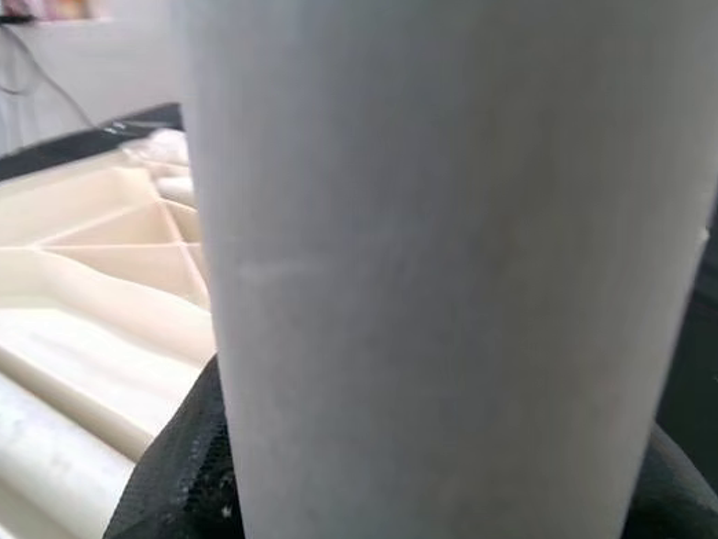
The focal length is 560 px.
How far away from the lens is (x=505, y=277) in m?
0.045

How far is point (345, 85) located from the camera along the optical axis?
3.9cm

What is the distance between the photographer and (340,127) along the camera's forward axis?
0.041 meters

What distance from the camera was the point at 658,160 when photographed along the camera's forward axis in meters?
0.043

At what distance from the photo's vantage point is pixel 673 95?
42 millimetres

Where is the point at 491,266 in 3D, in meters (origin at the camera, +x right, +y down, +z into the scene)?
(0.011, 0.000, 0.045)

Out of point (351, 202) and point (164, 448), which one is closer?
point (351, 202)

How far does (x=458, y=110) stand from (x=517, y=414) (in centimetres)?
2.8

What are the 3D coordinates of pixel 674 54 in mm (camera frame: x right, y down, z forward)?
(22, -15, 40)

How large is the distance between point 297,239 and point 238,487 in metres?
0.029

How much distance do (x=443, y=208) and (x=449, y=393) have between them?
17mm

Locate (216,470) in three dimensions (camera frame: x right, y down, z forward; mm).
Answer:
(-15, 22, 59)

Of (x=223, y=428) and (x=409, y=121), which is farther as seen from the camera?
(x=223, y=428)

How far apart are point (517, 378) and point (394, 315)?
13mm

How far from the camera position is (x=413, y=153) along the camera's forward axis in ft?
0.134

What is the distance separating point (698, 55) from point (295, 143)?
30mm

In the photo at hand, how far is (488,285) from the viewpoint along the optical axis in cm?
4.5

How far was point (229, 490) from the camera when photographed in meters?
0.059

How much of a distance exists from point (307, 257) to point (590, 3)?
2.7 cm

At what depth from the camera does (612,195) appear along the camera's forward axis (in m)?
0.043
